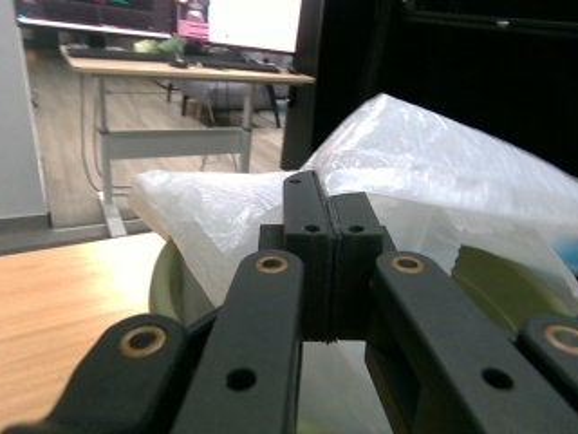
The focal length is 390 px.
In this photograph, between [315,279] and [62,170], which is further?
[62,170]

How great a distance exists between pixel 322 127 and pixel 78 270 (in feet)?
5.020

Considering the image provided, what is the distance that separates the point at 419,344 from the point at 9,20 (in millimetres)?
1799

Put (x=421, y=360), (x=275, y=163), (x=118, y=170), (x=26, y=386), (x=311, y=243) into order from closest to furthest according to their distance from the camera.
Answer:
(x=421, y=360) < (x=311, y=243) < (x=26, y=386) < (x=118, y=170) < (x=275, y=163)

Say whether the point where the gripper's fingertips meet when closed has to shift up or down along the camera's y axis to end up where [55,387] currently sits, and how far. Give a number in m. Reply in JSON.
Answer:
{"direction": "down", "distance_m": 0.156}

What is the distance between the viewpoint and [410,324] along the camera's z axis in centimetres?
6.2

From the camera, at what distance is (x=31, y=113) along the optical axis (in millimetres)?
1567

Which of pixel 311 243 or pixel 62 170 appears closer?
pixel 311 243

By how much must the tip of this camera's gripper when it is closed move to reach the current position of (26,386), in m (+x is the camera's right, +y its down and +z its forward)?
(-0.237, 0.153, 0.238)

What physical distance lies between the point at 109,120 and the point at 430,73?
278.9 centimetres

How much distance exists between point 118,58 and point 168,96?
3.009 meters

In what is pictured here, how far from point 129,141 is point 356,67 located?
43.48 inches

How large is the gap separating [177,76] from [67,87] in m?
3.474

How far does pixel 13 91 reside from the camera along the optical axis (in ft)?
4.793

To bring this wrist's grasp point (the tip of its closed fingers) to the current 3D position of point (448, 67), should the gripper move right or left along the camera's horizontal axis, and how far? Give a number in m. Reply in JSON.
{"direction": "right", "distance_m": 0.579}

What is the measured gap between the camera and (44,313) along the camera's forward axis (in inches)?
16.74

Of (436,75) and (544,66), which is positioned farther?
(436,75)

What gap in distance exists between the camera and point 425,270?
0.074 meters

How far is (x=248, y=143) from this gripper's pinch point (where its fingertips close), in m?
2.122

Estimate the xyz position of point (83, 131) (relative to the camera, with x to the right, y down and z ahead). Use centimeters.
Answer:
(-153.7, -64.4, 294.7)

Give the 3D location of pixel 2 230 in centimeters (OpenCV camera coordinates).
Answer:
(-119.0, 5.6, 163.4)

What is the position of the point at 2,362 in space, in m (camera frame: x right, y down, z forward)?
(-0.266, 0.135, 0.365)

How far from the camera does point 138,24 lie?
66.46 inches

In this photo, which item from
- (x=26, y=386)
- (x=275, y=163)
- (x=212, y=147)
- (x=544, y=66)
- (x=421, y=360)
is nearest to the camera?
(x=421, y=360)

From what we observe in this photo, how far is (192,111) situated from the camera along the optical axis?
3909 millimetres

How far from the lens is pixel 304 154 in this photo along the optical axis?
2075 millimetres

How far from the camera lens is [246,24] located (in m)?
1.869
